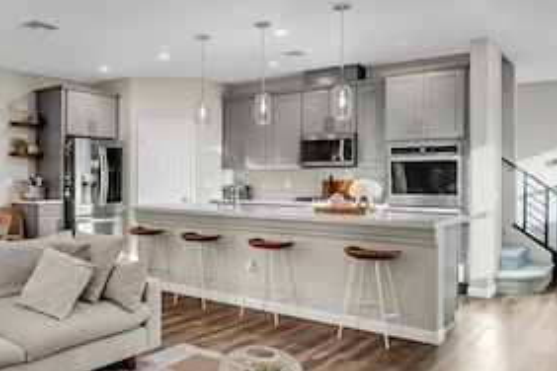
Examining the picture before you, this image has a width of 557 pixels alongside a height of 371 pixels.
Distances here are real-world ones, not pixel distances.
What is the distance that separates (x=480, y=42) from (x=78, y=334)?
4.98 metres

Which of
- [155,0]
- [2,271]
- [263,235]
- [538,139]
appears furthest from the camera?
[538,139]

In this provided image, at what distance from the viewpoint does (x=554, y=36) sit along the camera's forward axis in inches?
246

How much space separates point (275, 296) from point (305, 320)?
0.35 metres

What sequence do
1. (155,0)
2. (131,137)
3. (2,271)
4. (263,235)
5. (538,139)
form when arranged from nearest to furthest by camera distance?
(2,271)
(155,0)
(263,235)
(131,137)
(538,139)

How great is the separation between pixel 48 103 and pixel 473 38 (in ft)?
16.6

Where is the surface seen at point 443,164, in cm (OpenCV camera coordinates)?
(175, -24, 681)

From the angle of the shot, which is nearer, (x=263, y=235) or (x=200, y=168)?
(x=263, y=235)

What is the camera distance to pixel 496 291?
267 inches

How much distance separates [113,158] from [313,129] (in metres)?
2.77

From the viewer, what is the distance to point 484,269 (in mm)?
6472

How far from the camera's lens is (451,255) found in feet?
16.4

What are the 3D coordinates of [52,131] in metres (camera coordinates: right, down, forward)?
(-3.03, -0.73, 6.92)

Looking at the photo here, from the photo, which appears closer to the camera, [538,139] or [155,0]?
[155,0]

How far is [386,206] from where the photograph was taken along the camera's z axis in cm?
718

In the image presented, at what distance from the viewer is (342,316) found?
490 centimetres

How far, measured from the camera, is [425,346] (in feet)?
14.8

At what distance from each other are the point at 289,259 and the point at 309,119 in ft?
10.2

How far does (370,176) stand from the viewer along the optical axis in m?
7.82

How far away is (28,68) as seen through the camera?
6.68 metres

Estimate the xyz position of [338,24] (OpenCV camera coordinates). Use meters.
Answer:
(0.50, -1.51, 5.45)

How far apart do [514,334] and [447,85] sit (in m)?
2.91

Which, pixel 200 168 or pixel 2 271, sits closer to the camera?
pixel 2 271
